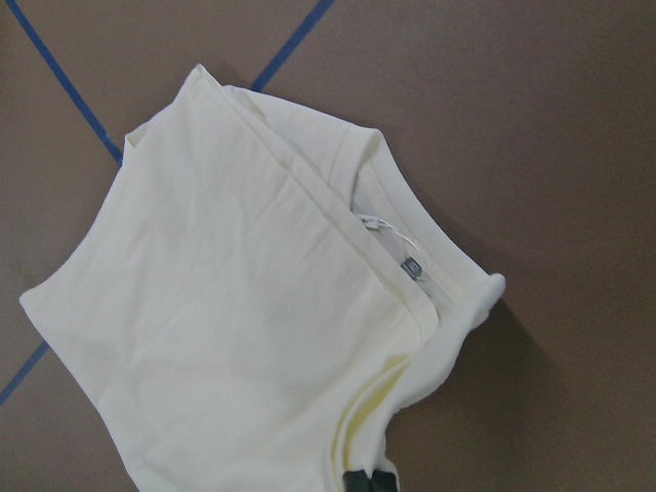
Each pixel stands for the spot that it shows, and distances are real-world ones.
d(the point at (267,399), the point at (146,112)) - 10.6 in.
the point at (12,325) depth estimate - 19.5 in.
depth reading for the point at (617,444) - 10.7 in.
the point at (617,444) / the point at (540,264) distance - 4.4 in.
distance the point at (539,308) to the point at (125,128) - 14.7 in.
range to the point at (267,399) - 14.2 in.
shallower of the point at (540,264) and the point at (146,112) - The point at (540,264).
